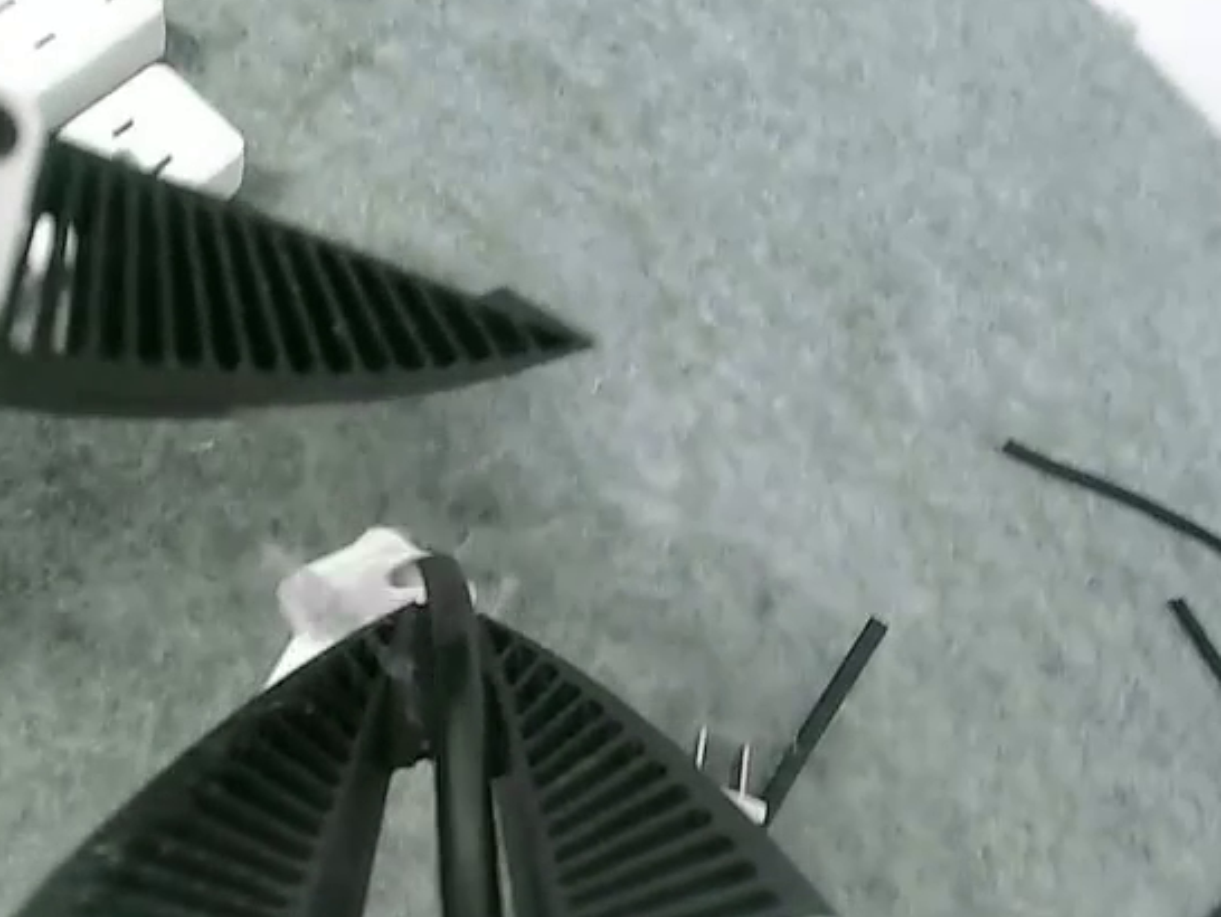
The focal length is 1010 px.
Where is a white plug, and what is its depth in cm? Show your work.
Location: (155, 121)
Endpoints: (102, 98), (244, 153)
Apparent size = sqrt((244 - 102)^2 + (153 - 98)^2) = 152 px
Real size: about 3.5 cm
Distance = focal length * real size / apparent size = 1010 * 3.5 / 152 = 23.3 cm
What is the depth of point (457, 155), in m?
0.276
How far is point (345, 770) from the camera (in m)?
0.102
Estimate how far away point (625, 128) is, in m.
0.295
